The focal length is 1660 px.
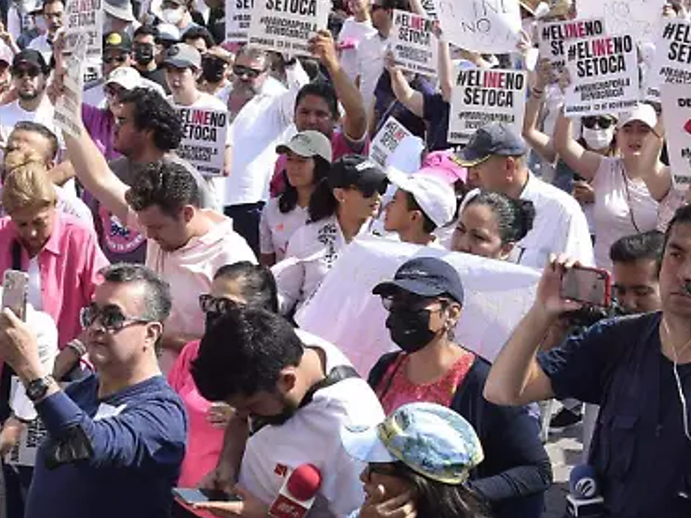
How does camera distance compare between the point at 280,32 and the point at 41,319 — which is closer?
the point at 41,319

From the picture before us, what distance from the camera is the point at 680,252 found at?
4.14 meters

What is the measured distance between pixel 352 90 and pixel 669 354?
524cm

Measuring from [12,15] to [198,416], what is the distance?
40.4 ft

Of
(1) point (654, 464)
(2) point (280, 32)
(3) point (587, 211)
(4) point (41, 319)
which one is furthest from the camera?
(2) point (280, 32)

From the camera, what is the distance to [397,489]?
12.0 ft

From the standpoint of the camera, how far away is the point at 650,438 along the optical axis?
13.5ft

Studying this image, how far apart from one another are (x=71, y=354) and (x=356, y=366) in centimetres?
136

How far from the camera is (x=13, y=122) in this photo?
9.56 m

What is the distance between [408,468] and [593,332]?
0.95m

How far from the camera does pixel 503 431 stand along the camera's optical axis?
441 cm

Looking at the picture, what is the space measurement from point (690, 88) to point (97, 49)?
635 cm

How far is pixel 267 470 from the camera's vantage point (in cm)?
447

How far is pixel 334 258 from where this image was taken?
6762 mm

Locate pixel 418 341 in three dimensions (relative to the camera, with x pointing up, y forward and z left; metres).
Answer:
(-0.23, 4.70, -0.21)

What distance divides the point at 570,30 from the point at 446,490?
5.02m

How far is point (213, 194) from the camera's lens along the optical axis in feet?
28.3

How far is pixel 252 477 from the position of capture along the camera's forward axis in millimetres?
4496

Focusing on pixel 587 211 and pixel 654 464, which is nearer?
pixel 654 464

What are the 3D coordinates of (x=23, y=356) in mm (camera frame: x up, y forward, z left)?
(-247, 4266, 818)

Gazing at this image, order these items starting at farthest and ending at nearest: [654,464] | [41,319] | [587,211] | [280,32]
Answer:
[280,32] → [587,211] → [41,319] → [654,464]

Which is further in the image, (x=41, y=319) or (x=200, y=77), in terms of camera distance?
(x=200, y=77)

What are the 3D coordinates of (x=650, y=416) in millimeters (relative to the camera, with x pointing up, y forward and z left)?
(-390, 4124, -759)
